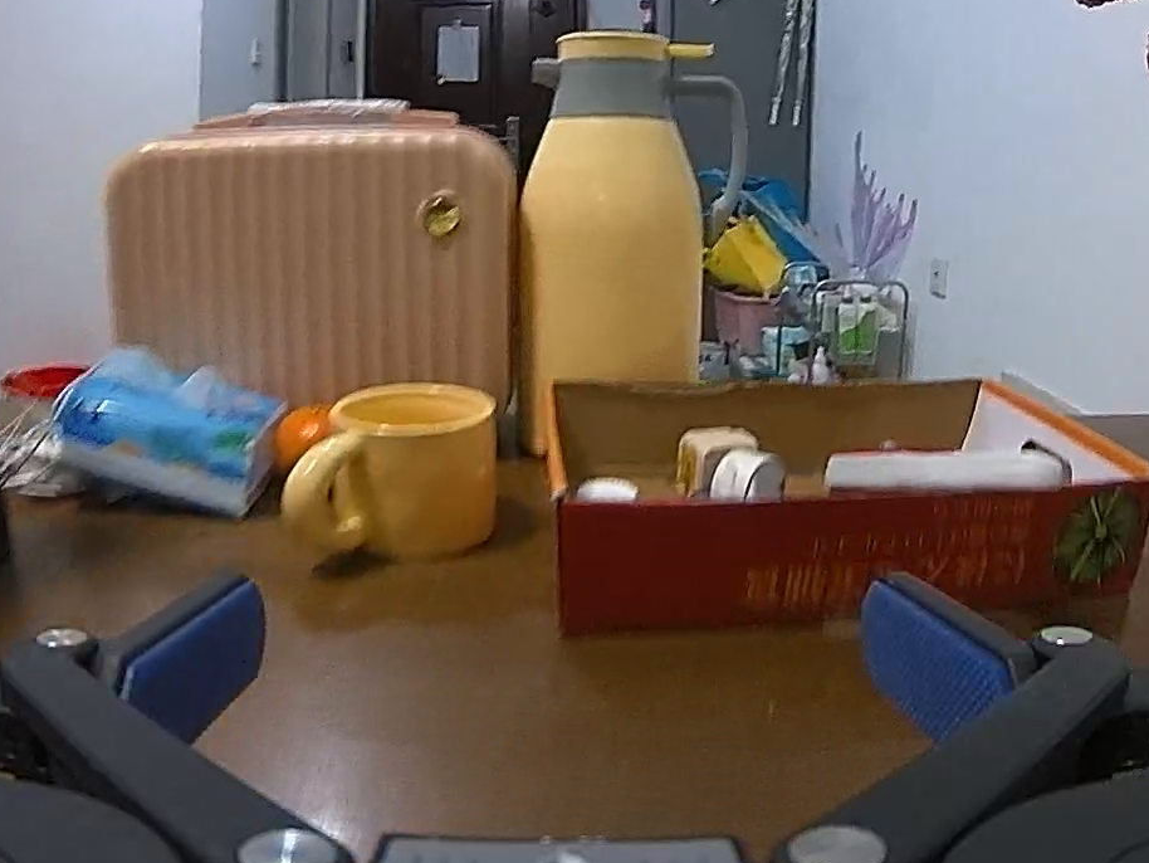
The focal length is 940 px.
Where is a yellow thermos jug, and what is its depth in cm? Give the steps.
Pixel: (614, 248)
Edges: (613, 380), (648, 35)
Size in the image = √((648 − 613)² + (380 − 35)²) = 347 px
True size ≈ 25.1 cm
Depth = focal length × true size / size in the image = 940 × 25.1 / 347 = 68.0 cm
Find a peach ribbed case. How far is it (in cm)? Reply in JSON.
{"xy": [307, 258], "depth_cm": 64.0}
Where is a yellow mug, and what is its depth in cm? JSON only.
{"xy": [402, 473], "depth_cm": 50.0}
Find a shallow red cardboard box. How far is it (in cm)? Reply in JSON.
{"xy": [835, 561], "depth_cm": 42.6}
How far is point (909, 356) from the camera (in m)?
2.212
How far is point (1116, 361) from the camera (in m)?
1.290
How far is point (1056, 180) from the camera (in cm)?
147.5
